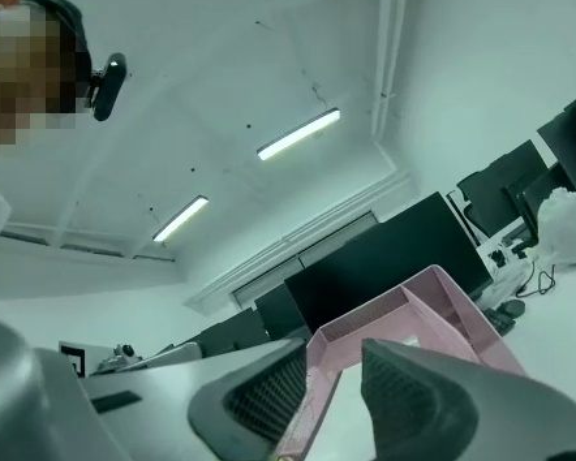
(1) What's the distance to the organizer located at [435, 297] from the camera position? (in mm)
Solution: around 352 mm
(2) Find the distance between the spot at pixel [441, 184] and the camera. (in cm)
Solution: around 234.7 cm
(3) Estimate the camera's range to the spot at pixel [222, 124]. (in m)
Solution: around 2.359 m
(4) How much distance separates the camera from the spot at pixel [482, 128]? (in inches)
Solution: around 46.7 in
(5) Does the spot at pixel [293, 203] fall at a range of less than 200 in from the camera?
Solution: yes
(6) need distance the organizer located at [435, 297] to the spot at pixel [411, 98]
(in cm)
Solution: around 286.1 cm
